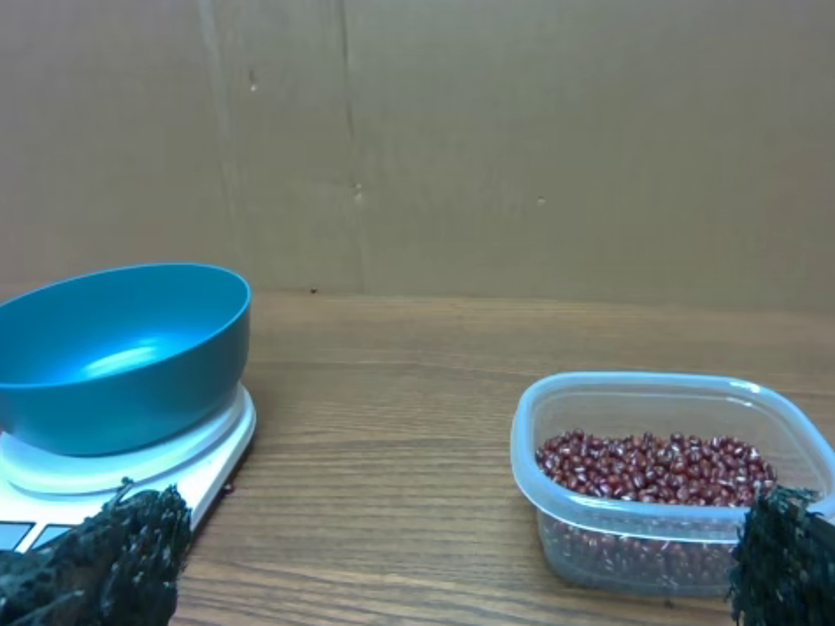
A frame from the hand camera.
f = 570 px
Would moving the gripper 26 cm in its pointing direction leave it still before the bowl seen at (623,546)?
nope
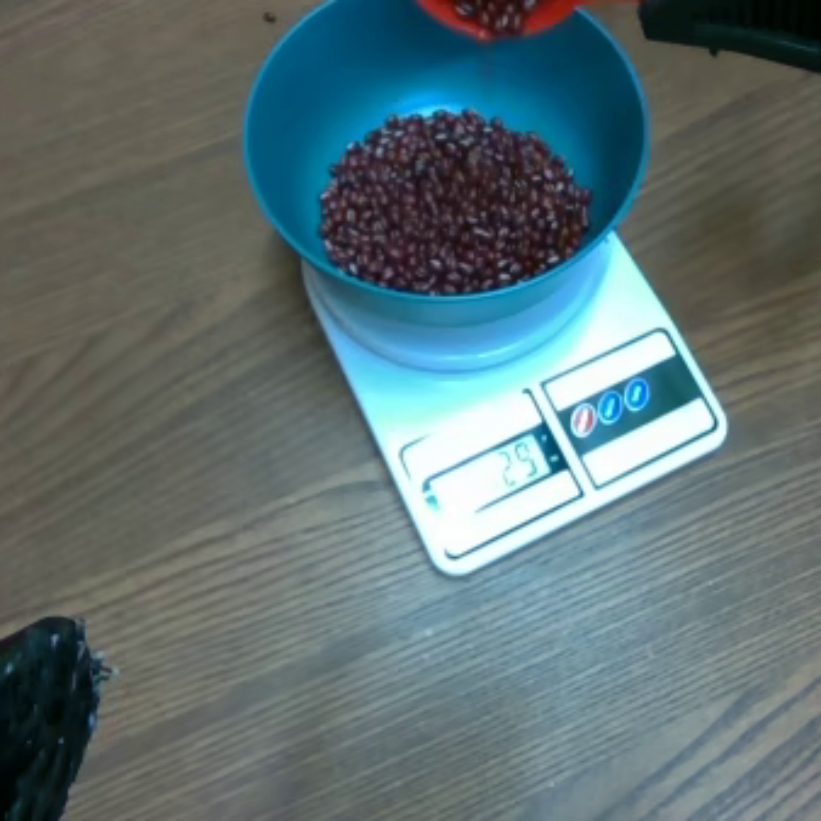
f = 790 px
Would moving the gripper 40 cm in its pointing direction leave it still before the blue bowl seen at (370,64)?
nope
